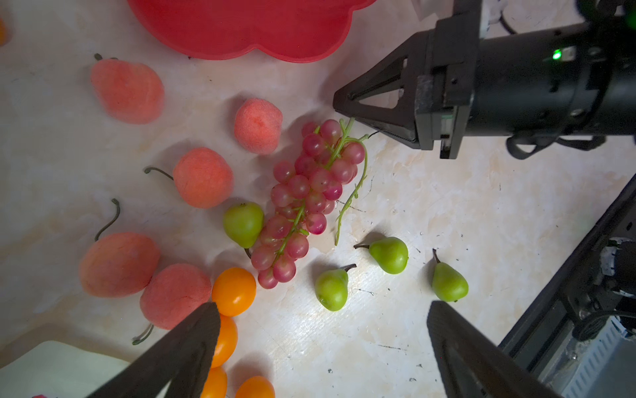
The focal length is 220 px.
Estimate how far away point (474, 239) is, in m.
0.258
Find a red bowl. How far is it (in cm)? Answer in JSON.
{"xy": [247, 27], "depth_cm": 20.8}
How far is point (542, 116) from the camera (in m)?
0.125
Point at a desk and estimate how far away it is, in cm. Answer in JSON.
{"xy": [447, 206], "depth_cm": 25.2}
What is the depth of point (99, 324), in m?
0.167
